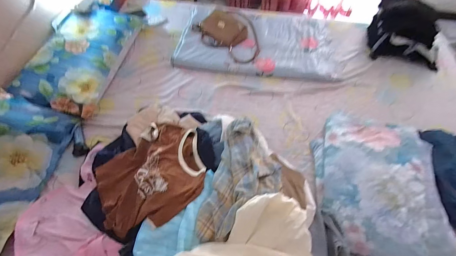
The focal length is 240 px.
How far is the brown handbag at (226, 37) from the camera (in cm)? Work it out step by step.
Edges: (191, 24), (254, 60)
Real span ~ 41.4 cm
Apparent span = sqrt((254 - 191)**2 + (60 - 24)**2) = 73 px
Depth = focal length * real span / apparent span = 240 * 41.4 / 73 = 136.1 cm
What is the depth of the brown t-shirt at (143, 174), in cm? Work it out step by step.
Edges: (102, 211), (196, 136)
Real span ~ 43.4 cm
Apparent span = sqrt((196 - 102)**2 + (211 - 136)**2) = 120 px
Depth = focal length * real span / apparent span = 240 * 43.4 / 120 = 86.8 cm
